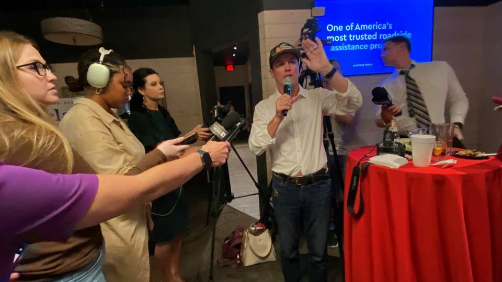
depth reading for the handheld microphone at x=287, y=90:
1.5 m
breadth of the camera on tripod at x=311, y=35:
0.2 m
the camera on tripod at x=311, y=35 max extent:
0.4 m
closest between the handbag on floor at x=257, y=247 and the crumpled napkin at x=389, y=161:
The crumpled napkin
true length of the handheld microphone at x=287, y=90:
0.2 m
the handbag on floor at x=257, y=247 width, estimated:
0.3 m
the handheld microphone at x=287, y=90 to the camera on tripod at x=311, y=35 straight line:
0.5 m
